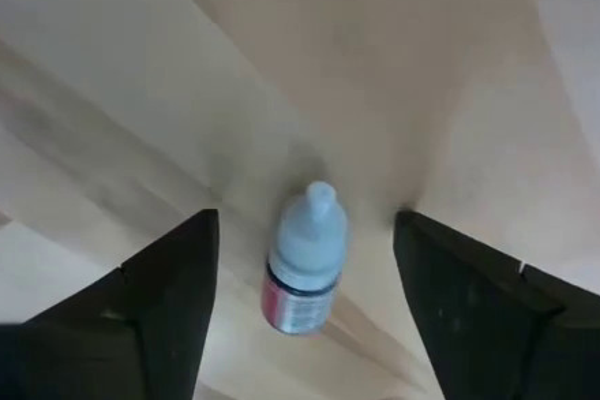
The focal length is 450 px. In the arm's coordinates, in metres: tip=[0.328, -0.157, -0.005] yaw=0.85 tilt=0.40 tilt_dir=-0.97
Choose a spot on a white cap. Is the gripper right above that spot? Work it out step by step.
White cap: pixel (308, 250)
Where the gripper would land: (317, 232)
Gap right in the picture ~ -0.001 m
Gap up in the picture ~ 0.002 m
Picture right, in the arm's axes = (cos(yaw), sin(yaw)) = (cos(0.85), sin(0.85)) = (0.660, 0.751)
Picture up, in the arm's axes = (-sin(yaw), cos(yaw)) = (-0.751, 0.660)
Move = gap right * picture right + gap up * picture up = -0.001 * (0.660, 0.751) + 0.002 * (-0.751, 0.660) = (-0.002, 0.001) m
New position = tip + move = (0.328, -0.157) + (-0.002, 0.001) = (0.326, -0.156) m
Distance to move = sqrt((-0.002)**2 + 0.001**2) = 0.002 m
Lined up (within 0.02 m)? 0.002 < 0.02, so yes
